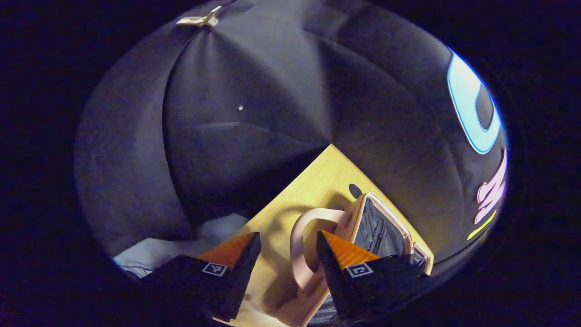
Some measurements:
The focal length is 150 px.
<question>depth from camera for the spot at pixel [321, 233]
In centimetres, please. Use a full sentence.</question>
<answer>From the viewpoint of this photo, the spot at pixel [321, 233] is 13.3 centimetres away.</answer>
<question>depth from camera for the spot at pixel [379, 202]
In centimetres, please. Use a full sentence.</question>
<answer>From the viewpoint of this photo, the spot at pixel [379, 202] is 25.1 centimetres away.</answer>
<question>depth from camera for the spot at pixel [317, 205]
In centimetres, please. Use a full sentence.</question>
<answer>From the viewpoint of this photo, the spot at pixel [317, 205] is 25.8 centimetres away.</answer>
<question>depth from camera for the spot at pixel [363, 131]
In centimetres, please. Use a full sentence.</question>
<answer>From the viewpoint of this photo, the spot at pixel [363, 131] is 32.7 centimetres away.</answer>
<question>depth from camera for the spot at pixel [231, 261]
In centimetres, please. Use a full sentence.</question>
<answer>From the viewpoint of this photo, the spot at pixel [231, 261] is 7.6 centimetres away.</answer>
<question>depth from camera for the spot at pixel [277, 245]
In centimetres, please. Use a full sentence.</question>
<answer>From the viewpoint of this photo, the spot at pixel [277, 245] is 17.8 centimetres away.</answer>
